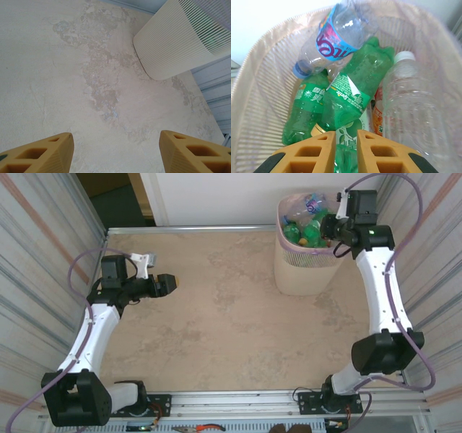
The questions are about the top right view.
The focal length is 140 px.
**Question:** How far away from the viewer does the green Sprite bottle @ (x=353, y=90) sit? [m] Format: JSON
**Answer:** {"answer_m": 0.179}

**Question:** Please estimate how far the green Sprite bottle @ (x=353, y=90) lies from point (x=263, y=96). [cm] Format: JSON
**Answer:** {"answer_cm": 12.8}

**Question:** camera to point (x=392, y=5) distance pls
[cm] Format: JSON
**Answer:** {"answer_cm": 18.2}

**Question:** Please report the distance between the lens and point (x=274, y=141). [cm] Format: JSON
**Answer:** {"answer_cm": 20.6}

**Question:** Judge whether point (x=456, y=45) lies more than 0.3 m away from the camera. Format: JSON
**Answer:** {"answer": false}

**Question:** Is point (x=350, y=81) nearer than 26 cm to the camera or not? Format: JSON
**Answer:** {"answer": true}

